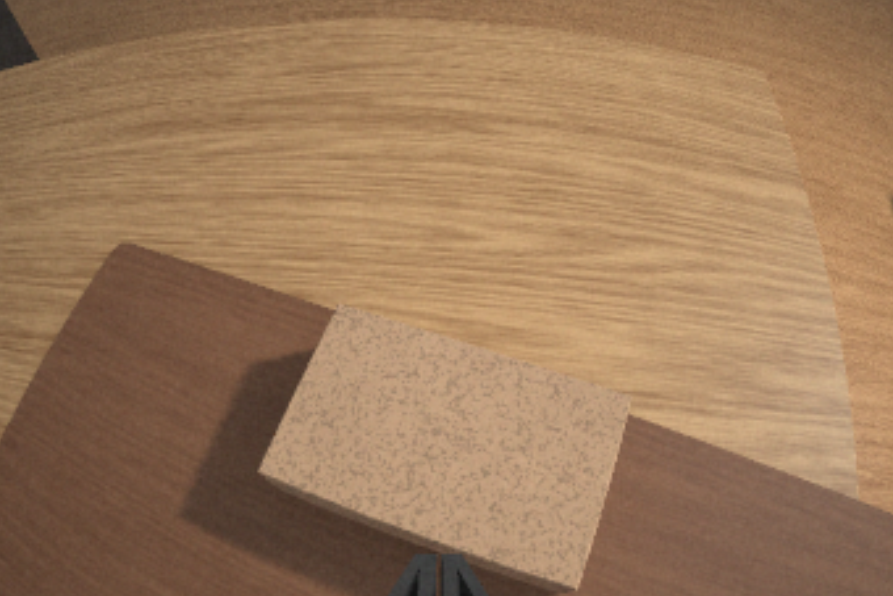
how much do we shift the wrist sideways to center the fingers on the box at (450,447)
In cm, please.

0.4 centimetres to the right

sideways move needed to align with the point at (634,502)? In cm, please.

9.7 centimetres to the right

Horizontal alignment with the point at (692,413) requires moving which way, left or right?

right

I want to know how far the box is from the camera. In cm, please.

about 24.3 centimetres

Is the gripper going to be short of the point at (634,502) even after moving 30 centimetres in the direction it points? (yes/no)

no

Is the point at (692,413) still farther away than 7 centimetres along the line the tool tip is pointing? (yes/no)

yes

